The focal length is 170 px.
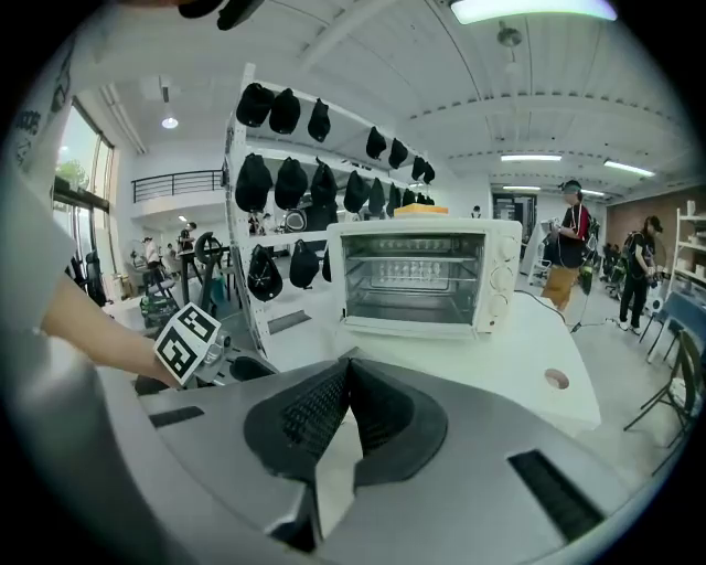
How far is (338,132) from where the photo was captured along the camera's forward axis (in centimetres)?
109.5

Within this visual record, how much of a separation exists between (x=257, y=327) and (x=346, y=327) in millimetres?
578

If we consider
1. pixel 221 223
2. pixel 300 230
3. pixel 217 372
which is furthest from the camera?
pixel 221 223

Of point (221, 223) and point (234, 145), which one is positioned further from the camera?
point (221, 223)

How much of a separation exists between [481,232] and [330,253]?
33.9 cm

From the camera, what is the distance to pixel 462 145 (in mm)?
2642

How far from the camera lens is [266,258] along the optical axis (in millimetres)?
710

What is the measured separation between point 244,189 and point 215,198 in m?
6.742

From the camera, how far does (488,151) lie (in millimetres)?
2621

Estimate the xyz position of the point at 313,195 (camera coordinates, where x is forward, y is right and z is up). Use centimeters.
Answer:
(85.9, -21.8, 46.3)

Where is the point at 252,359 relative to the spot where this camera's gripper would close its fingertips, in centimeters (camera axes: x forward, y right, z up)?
(12.9, -16.0, -8.0)

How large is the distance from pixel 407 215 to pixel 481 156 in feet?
15.671

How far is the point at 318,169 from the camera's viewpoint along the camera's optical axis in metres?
0.815

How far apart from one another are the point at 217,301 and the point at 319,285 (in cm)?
195.2

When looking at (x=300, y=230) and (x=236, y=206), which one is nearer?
(x=236, y=206)

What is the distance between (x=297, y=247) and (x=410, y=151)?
1.553 metres

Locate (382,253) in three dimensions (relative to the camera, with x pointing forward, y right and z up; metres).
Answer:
(0.415, 0.074, 0.065)

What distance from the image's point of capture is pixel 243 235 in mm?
649

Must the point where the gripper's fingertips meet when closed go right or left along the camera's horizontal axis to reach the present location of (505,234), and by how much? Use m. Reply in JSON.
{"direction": "right", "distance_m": 0.315}

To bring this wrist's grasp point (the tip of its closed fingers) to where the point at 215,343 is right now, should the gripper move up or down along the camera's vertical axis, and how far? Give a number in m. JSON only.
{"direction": "down", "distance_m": 0.041}

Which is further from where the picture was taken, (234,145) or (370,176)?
(370,176)

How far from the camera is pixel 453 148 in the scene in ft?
9.376

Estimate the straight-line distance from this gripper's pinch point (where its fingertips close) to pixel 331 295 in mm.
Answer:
915

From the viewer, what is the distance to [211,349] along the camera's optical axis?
0.180 metres

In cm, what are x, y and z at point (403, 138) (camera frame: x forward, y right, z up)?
(246.5, 92.4, 258.9)

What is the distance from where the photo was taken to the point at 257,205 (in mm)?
638

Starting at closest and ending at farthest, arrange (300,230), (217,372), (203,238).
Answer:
(217,372), (203,238), (300,230)
